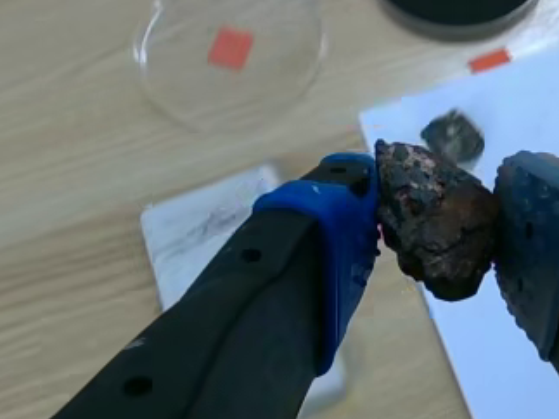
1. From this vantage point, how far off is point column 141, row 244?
31.2 cm
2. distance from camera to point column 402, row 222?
13.1 cm
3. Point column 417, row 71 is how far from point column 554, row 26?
7.0 cm
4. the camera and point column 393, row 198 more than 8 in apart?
No
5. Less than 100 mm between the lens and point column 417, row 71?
No
